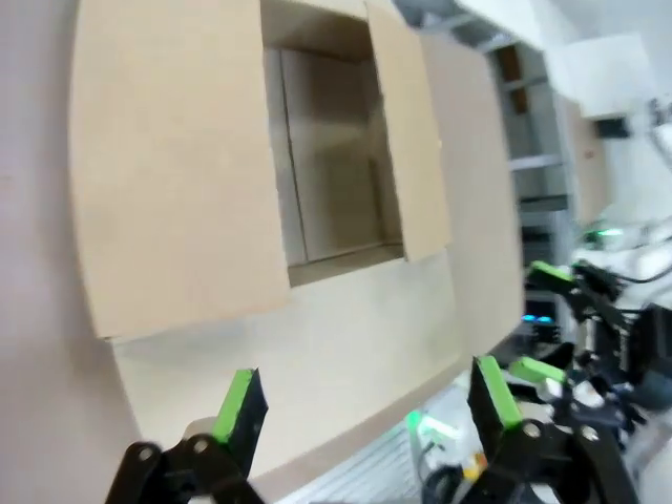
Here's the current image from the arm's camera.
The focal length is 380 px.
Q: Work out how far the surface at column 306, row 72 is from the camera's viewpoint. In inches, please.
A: The surface at column 306, row 72 sits about 16.0 inches away.
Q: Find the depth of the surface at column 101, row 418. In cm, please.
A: Around 27.6 centimetres.
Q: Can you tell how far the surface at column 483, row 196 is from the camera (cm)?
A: Its depth is about 65.7 centimetres.
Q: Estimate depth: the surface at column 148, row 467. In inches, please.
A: 3.2 inches or so.
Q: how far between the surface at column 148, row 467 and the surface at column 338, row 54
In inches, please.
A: Close to 18.0 inches.
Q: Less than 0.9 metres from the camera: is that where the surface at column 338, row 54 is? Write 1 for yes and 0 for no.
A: 1
